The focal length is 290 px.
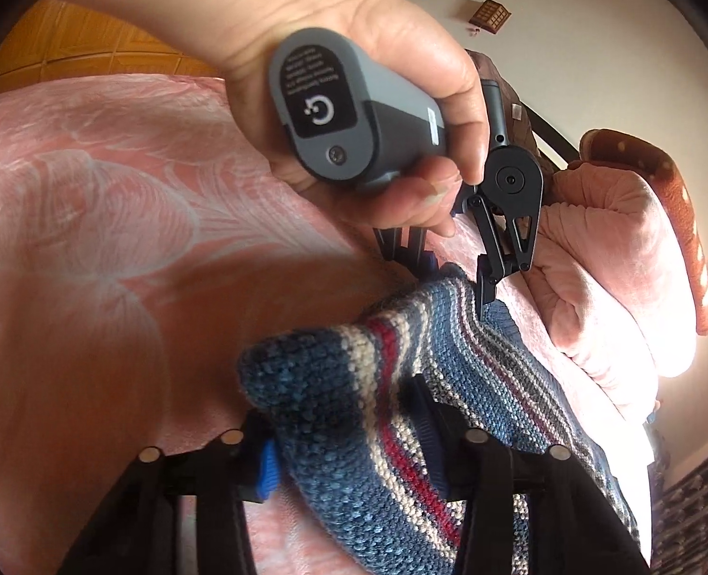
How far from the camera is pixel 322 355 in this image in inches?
3.57

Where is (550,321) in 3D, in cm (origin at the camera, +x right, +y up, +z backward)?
(31.0, -4.8, -38.3)

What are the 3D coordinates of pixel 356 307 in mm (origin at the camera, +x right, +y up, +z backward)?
(1, -12, -171)

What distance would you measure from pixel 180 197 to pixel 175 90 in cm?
28.0

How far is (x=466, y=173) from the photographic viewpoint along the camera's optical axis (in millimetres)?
108

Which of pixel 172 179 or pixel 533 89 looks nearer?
pixel 172 179

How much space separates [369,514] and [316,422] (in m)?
0.041

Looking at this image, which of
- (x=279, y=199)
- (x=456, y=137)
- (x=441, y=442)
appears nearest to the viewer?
(x=441, y=442)

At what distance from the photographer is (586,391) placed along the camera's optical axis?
346mm

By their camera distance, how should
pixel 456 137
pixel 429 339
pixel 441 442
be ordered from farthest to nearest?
1. pixel 429 339
2. pixel 456 137
3. pixel 441 442

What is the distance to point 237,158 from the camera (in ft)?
0.709

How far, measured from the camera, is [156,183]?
5.68 inches

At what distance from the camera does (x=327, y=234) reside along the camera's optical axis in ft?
0.680

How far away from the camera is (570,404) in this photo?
270 millimetres

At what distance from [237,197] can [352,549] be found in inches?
7.96

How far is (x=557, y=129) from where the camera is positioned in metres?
1.187

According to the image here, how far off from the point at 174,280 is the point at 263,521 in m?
0.110

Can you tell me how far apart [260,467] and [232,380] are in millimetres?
50

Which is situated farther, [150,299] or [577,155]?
[577,155]

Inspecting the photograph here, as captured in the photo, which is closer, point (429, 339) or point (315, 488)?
point (315, 488)

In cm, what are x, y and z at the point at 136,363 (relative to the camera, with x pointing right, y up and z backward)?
(-8.9, -2.9, -9.2)

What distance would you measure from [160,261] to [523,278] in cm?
56.6

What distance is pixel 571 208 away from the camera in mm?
471
